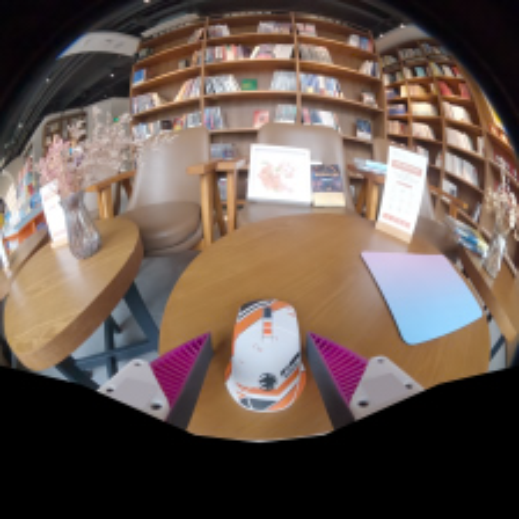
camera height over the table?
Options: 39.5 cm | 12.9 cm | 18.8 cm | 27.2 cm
18.8 cm
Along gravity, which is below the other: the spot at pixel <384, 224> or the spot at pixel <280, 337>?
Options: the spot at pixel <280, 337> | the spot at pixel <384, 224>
the spot at pixel <384, 224>
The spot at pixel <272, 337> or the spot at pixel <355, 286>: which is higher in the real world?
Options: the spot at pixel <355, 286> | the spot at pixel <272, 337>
the spot at pixel <272, 337>
